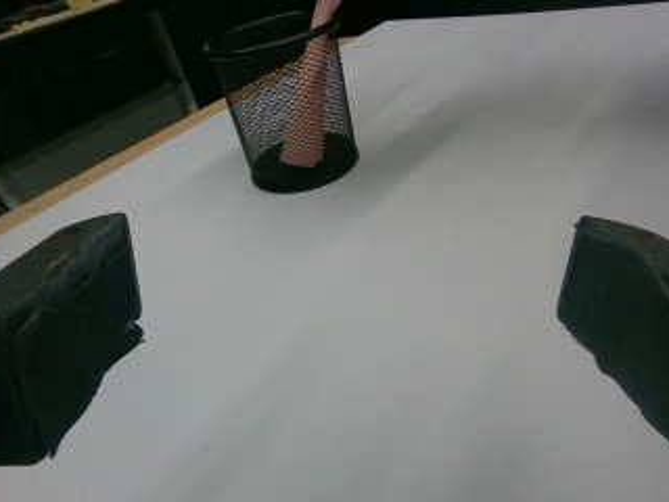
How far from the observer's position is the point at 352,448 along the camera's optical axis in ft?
0.54

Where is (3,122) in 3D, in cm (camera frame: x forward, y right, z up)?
(151.8, -114.8, 44.6)

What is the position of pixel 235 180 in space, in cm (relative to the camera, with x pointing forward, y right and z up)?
(35.5, -7.8, 5.5)

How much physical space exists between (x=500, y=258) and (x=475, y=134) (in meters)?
0.14

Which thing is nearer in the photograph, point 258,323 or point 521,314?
point 521,314

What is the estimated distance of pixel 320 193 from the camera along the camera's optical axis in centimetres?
31.3

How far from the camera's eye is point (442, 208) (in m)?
0.27

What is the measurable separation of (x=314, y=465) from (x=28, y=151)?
1860 millimetres

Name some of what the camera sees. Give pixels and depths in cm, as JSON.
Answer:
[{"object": "cup", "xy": [262, 95], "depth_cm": 27.9}]

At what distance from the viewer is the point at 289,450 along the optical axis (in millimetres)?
168

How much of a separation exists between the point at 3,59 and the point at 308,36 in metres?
0.98

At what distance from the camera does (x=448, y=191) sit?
11.16 inches

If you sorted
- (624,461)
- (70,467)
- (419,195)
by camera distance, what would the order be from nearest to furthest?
1. (624,461)
2. (70,467)
3. (419,195)

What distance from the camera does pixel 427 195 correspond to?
0.28 metres

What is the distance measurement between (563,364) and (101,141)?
179.3cm

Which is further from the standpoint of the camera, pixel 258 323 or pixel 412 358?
pixel 258 323

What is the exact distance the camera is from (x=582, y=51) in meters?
0.42

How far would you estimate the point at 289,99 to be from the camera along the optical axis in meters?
0.28
